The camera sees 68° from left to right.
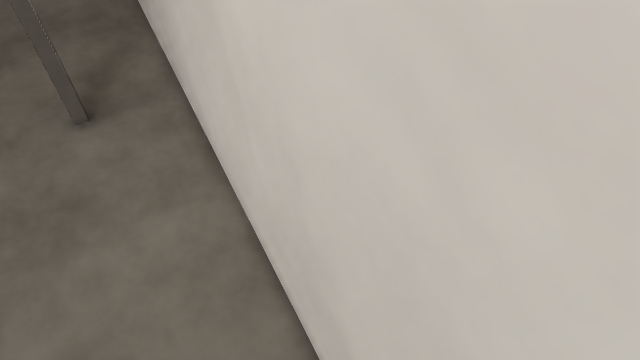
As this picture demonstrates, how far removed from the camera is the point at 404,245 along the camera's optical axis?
35.3cm

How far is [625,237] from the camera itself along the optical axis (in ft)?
0.57

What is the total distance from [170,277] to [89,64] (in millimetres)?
771

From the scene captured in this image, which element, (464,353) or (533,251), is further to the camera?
(464,353)

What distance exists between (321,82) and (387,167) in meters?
0.10

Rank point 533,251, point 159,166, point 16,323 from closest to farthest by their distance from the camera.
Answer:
point 533,251 → point 16,323 → point 159,166

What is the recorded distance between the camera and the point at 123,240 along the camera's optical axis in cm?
101.3

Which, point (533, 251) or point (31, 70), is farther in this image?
point (31, 70)

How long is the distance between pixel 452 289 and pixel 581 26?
193mm

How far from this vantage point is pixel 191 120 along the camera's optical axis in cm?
124.4

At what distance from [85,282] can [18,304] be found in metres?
0.12

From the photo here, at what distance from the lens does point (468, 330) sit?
30.9 centimetres

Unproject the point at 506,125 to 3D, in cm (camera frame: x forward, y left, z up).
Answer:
(21.0, -8.2, 2.4)

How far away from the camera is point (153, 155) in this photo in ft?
3.82

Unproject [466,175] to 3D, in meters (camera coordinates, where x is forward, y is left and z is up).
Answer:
(0.251, -0.077, 0.002)

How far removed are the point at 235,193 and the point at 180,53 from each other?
34.7 cm

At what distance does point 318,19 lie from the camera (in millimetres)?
349

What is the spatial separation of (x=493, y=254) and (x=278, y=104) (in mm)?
325

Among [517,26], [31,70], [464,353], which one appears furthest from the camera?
[31,70]

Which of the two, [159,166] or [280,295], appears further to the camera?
[159,166]

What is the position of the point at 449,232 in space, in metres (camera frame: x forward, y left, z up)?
(0.287, -0.078, -0.032)

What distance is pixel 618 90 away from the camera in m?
0.16

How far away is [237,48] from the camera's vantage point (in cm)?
59.9
